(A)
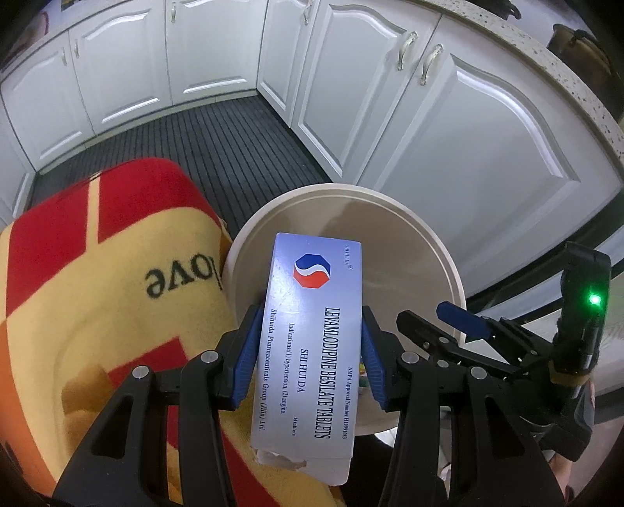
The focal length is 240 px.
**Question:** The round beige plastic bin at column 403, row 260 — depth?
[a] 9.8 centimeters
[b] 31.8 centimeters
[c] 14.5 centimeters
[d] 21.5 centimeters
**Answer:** [b]

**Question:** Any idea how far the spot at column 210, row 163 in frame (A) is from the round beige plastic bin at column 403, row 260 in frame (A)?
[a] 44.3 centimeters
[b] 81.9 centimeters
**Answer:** [b]

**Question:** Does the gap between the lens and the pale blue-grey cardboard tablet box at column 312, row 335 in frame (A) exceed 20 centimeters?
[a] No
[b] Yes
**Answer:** [a]

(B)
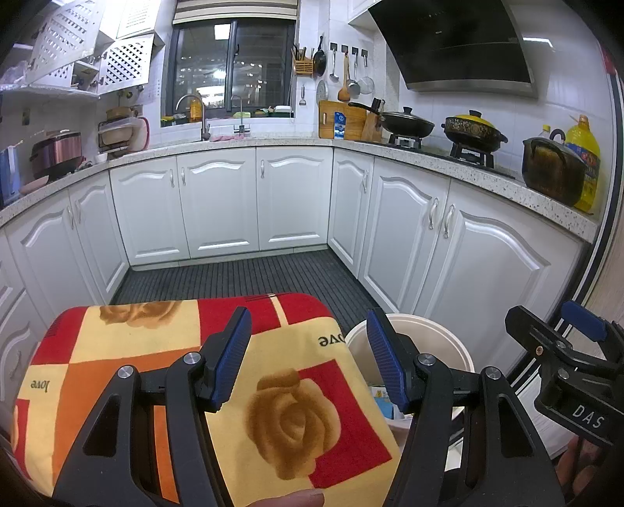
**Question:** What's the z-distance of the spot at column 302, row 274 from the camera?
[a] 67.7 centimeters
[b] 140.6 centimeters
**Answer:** [b]

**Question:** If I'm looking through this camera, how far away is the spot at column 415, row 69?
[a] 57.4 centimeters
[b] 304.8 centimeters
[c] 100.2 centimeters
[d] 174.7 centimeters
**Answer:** [c]

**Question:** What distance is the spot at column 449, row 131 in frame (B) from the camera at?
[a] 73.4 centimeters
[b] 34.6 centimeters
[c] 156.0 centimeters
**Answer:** [a]

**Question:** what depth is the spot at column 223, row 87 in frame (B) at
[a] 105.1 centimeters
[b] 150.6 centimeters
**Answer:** [b]

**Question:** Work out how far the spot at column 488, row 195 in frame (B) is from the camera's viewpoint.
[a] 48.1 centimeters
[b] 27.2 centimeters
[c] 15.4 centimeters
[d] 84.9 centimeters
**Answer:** [a]

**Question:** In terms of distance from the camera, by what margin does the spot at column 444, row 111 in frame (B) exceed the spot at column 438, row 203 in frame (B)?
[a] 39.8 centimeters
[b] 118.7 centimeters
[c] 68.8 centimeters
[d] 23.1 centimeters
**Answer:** [a]

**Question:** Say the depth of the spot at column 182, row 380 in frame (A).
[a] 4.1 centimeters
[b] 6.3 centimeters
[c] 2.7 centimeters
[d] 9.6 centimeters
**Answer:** [b]

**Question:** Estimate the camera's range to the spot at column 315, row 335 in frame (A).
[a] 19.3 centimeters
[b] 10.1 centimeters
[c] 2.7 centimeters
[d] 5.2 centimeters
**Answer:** [b]

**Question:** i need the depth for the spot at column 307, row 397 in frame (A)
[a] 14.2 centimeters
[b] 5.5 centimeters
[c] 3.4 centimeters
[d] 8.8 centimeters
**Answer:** [d]

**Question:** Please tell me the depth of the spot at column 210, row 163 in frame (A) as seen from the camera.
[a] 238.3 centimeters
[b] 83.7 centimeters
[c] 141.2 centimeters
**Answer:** [b]

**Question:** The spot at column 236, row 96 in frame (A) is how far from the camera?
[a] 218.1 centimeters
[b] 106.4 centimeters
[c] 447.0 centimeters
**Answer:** [b]

